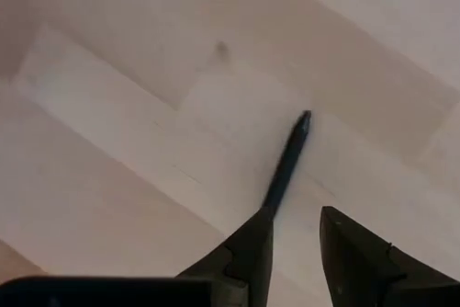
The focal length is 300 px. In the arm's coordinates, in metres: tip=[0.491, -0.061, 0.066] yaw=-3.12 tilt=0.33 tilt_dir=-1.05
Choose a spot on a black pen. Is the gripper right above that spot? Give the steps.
Black pen: at (286, 164)
Where the gripper would land: (307, 192)
Error right in the image ≈ -0.012 m
Error up in the image ≈ 0.017 m
Image right, in the arm's axes = (cos(yaw), sin(yaw)) = (cos(-3.12), sin(-3.12)) = (-1.000, -0.022)
Image up, in the arm's axes = (-sin(yaw), cos(yaw)) = (0.022, -1.000)
Move = error right × image right + error up × image up = -0.012 × (-1.000, -0.022) + 0.017 × (0.022, -1.000) = (0.012, -0.017) m
New position = tip + move = (0.491, -0.061) + (0.012, -0.017) = (0.503, -0.078) m
Length of the move = √(0.012² + (-0.017)²) = 0.021 m
Lined up (within 0.02 m)? 0.021 ≥ 0.02, so no
